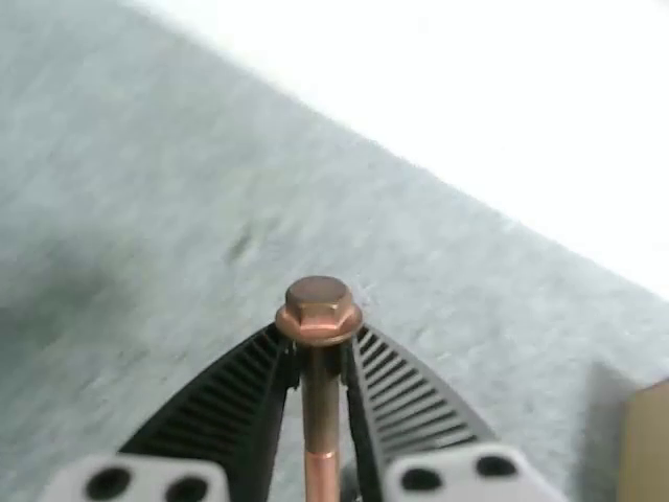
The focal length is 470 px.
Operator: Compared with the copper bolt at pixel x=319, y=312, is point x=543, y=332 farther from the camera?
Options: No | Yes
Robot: Yes
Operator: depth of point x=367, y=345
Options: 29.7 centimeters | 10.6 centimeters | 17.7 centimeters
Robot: 10.6 centimeters
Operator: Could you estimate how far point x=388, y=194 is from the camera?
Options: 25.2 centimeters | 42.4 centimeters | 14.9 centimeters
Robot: 42.4 centimeters
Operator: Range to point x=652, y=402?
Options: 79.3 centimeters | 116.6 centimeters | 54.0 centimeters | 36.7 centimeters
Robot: 36.7 centimeters
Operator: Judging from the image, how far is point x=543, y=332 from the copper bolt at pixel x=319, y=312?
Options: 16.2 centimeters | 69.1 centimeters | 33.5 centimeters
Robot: 33.5 centimeters
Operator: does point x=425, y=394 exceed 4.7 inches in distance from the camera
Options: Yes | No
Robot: No
